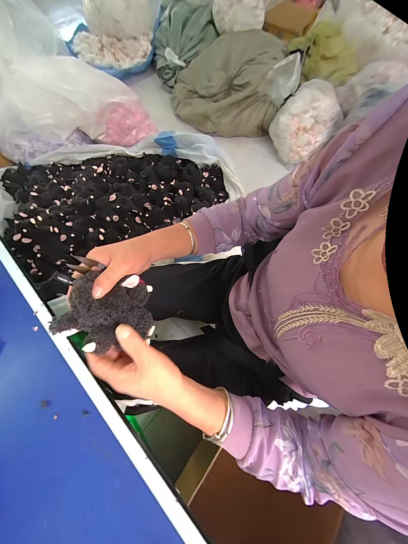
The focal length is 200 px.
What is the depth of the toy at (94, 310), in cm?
28.4
